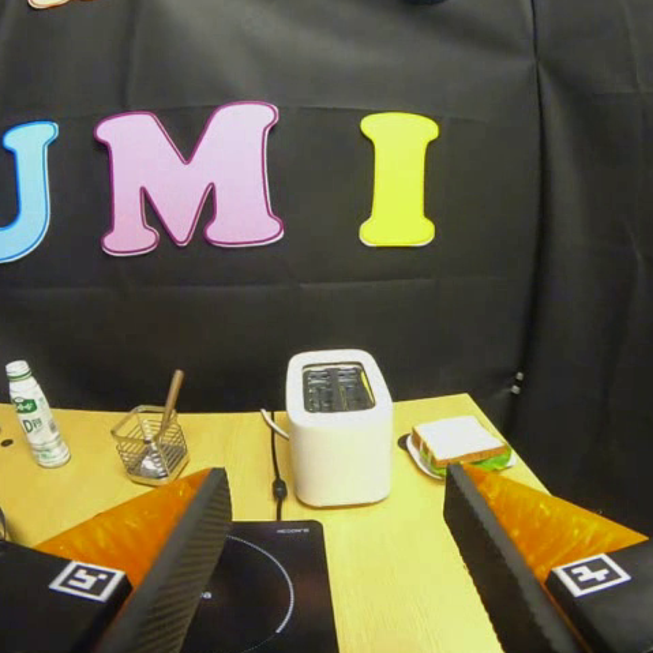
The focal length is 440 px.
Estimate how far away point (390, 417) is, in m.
0.475
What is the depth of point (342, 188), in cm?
87.9
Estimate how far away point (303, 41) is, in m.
0.812
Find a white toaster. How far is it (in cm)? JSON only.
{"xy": [336, 389], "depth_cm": 55.4}
